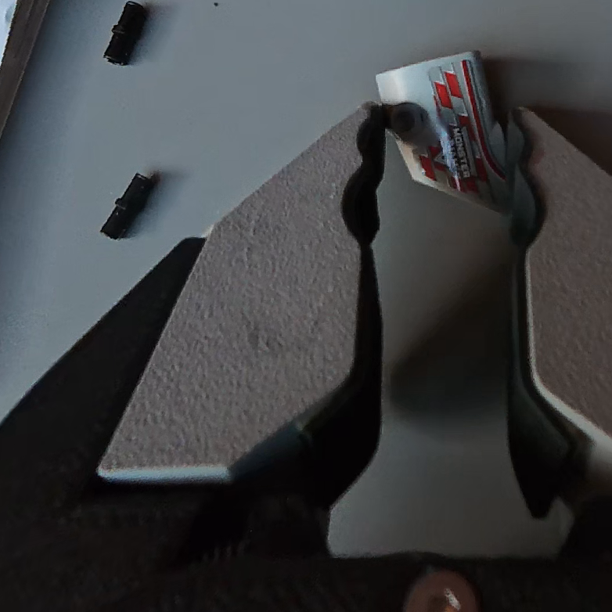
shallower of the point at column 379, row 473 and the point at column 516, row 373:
The point at column 516, row 373.
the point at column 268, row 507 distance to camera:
0.068 meters.
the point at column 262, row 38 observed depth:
0.158 meters.
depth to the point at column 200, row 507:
0.070 meters.
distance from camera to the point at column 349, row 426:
0.077 meters.
